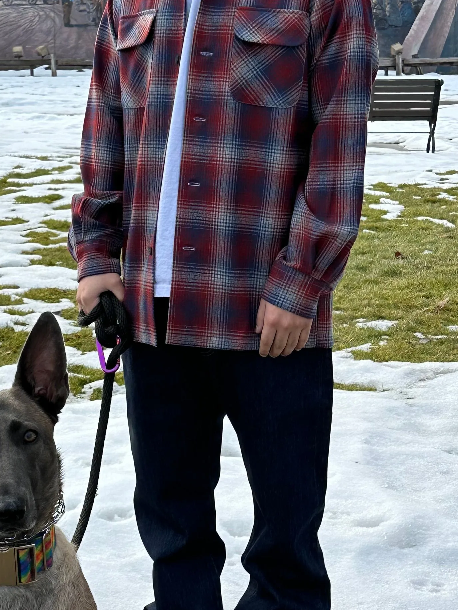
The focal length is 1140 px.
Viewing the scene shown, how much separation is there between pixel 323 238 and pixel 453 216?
26.7ft

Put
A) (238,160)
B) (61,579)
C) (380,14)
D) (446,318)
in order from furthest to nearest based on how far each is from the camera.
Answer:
(380,14) > (446,318) > (238,160) > (61,579)

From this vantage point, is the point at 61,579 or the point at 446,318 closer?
the point at 61,579

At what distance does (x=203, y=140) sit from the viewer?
2808 millimetres

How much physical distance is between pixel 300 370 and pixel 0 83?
2594cm

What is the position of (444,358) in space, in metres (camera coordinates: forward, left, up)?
(6.35, -1.19, -0.30)

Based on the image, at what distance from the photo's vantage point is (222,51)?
2.78m

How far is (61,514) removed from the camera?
7.80ft

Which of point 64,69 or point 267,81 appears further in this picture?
point 64,69

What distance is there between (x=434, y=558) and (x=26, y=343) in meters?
2.03

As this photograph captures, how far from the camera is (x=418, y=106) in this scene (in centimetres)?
1534

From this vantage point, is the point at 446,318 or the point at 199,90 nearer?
the point at 199,90

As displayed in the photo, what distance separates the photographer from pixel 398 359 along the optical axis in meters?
6.33

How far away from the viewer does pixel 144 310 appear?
2.89 meters

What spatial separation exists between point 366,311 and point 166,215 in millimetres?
4684

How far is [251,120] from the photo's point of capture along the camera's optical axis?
2.78 meters

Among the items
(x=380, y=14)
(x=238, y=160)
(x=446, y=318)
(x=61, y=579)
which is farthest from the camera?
(x=380, y=14)

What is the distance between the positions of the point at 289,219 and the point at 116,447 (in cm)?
234

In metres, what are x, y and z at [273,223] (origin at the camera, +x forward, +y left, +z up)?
(2.82, -0.11, 0.20)

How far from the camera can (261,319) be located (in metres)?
2.76

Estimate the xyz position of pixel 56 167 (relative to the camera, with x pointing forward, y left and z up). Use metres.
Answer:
(13.54, 2.06, 1.64)

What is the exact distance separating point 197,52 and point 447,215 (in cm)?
818

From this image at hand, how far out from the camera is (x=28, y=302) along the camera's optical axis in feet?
24.4
